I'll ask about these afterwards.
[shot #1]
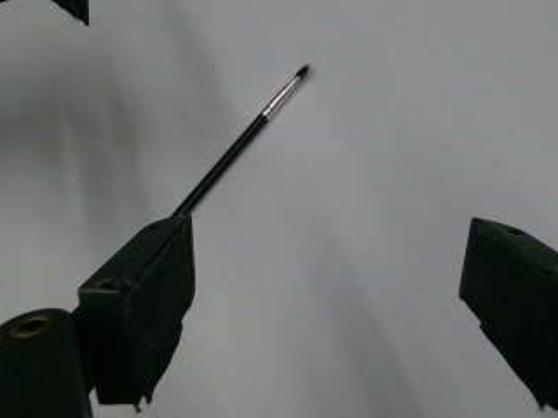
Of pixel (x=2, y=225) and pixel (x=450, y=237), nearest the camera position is pixel (x=450, y=237).
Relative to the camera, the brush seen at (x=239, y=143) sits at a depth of 25.6 centimetres.
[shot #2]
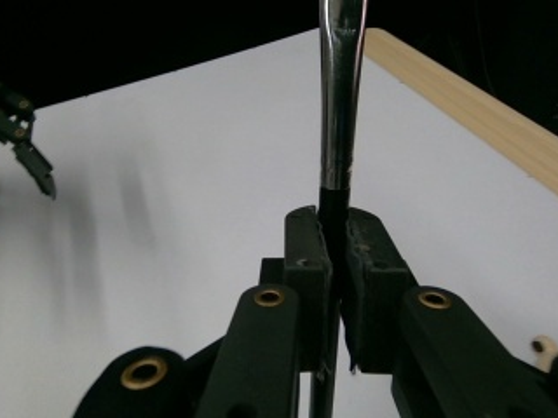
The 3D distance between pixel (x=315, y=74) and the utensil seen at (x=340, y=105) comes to 45.6 centimetres.
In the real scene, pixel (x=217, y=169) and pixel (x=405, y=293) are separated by 34.8 centimetres, point to point.
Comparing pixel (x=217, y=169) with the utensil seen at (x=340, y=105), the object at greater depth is pixel (x=217, y=169).
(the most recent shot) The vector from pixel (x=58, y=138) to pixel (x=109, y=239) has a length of 20.0 centimetres.
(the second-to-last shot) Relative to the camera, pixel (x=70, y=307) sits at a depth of 22.4 centimetres.
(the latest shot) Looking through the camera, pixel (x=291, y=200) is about 36.0 centimetres away.
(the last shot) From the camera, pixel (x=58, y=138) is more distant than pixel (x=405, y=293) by 40.1 centimetres.
